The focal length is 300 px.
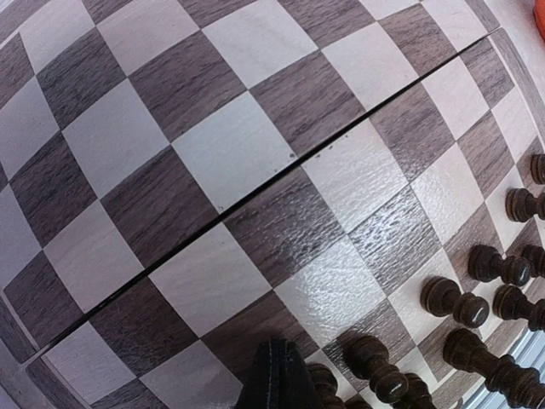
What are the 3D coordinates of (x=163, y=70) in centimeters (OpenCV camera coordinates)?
(-3.7, -4.6, 9.0)

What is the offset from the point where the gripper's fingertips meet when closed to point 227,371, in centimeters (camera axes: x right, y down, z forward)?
(-1.7, 0.8, 0.0)

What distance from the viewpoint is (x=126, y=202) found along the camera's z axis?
8.9 cm

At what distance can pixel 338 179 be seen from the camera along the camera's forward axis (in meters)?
0.10

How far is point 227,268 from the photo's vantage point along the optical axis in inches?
3.70

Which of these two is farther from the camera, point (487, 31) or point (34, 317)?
point (487, 31)

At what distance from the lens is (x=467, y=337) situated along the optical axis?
0.331ft

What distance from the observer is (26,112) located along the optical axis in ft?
0.27

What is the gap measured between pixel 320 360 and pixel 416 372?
0.158ft

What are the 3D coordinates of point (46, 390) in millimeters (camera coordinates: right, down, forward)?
(-96, 78, 84)

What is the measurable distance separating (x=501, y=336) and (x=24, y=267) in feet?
0.71

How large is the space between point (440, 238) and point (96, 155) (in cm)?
12.9

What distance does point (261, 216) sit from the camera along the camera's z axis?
95mm

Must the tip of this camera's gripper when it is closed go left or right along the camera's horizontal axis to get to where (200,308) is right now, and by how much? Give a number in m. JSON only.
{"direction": "left", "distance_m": 0.025}

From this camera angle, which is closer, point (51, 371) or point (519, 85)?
point (51, 371)

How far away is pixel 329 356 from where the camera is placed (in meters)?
0.10

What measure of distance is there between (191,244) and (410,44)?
0.371 feet

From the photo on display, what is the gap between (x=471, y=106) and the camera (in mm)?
106

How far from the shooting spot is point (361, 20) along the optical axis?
0.326 ft

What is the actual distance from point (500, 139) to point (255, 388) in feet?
0.46

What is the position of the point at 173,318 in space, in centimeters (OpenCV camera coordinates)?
(-3.3, 3.8, 9.2)

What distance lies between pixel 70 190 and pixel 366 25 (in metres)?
0.12

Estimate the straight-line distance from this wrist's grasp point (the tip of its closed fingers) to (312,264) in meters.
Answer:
0.03

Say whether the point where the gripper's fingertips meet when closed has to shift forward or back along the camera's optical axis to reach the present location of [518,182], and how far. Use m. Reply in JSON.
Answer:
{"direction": "forward", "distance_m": 0.017}
